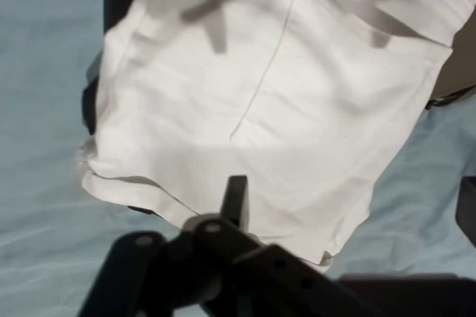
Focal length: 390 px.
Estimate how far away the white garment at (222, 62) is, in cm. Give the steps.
Real span ≈ 22.7 cm
Endpoints: (109, 32), (418, 116)
Span in pixels = √((418 - 109)² + (116 - 32)²) = 320 px
Distance from the camera = focal length · real span / span in pixels = 390 · 22.7 / 320 = 27.7 cm
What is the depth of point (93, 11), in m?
0.309
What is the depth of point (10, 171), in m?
0.389
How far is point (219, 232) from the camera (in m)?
0.114
